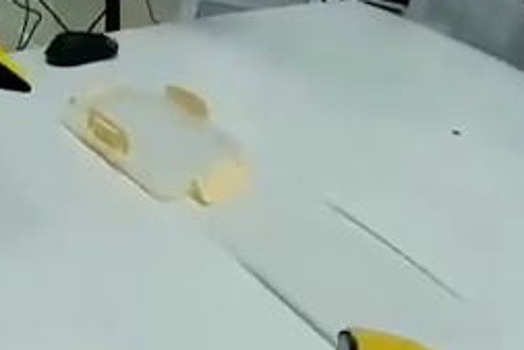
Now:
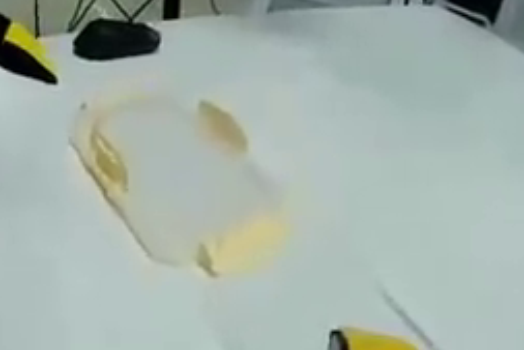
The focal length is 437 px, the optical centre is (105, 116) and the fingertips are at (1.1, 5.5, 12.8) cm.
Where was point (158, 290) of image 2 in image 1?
[167, 218]
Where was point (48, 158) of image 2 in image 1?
[44, 141]
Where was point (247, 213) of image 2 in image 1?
[221, 162]
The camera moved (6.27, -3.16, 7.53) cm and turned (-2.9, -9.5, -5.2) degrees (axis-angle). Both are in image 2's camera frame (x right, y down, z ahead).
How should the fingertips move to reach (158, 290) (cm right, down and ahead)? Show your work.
Same point in image 1: (167, 218)
Lens distortion: too large to triangulate
Depth ≈ 23.4 cm
Right of the camera ≈ 3.0 cm
Down from the camera ≈ 10.0 cm
Offset = (right, down, depth) − fingertips = (3.0, 10.0, 23.4) − (1.1, 5.5, 12.8) = (1.9, 4.5, 10.6) cm
If I closed now, would that point be between the fingertips? no
